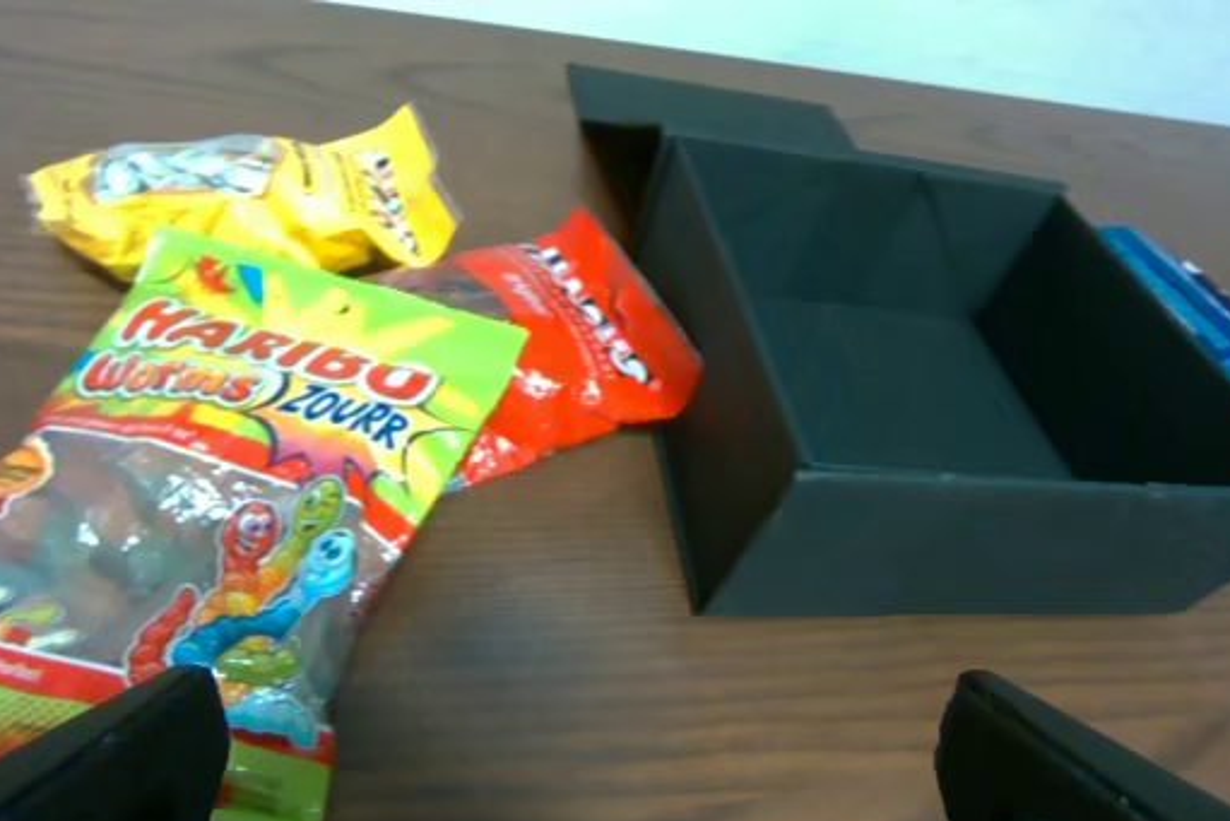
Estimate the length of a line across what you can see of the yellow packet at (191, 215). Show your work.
True span: about 14.1 cm
Edges: (57, 234), (436, 183)
Apparent span = sqrt((436 - 57)^2 + (234 - 183)^2) = 382 px
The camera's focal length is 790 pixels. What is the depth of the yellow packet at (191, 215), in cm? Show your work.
Depth = focal length * true span / apparent span = 790 * 14.1 / 382 = 29.2 cm
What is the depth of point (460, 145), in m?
0.434
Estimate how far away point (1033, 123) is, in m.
0.656
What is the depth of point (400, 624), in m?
0.238
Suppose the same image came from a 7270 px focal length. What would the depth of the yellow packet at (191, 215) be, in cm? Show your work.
Depth = focal length * true span / apparent span = 7270 * 14.1 / 382 = 268.3 cm
